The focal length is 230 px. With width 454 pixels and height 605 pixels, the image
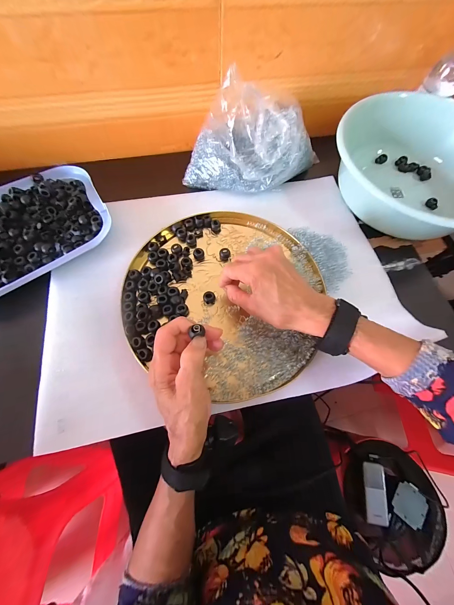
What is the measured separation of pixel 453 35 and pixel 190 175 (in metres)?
0.494

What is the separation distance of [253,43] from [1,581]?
944 millimetres

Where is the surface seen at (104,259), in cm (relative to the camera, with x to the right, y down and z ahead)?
(-20.2, -7.0, 37.7)

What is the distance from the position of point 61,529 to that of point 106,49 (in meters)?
0.834

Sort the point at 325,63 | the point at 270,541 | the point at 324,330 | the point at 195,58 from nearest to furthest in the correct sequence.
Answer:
the point at 324,330
the point at 270,541
the point at 195,58
the point at 325,63

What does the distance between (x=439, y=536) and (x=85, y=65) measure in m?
1.107

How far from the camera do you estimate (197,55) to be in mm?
341

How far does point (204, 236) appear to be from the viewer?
0.386 m

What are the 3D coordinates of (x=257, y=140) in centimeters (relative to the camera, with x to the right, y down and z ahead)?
(4.7, -24.9, 35.2)

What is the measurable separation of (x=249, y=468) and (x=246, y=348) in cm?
32.5

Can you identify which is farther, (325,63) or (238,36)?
(325,63)

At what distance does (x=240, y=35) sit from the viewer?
32.6cm

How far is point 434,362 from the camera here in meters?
0.208

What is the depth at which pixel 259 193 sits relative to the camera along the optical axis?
43.3cm

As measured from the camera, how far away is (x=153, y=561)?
0.791ft

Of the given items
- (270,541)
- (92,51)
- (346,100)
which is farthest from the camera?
(346,100)

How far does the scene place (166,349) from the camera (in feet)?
0.775

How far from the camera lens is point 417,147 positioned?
45.0 centimetres

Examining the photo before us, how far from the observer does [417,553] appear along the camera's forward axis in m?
0.503

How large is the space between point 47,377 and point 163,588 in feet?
0.865

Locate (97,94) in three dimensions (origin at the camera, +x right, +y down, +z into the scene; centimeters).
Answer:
(-19.9, -32.1, 35.3)

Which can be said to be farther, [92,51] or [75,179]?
[75,179]

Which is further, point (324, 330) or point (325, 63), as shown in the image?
point (325, 63)
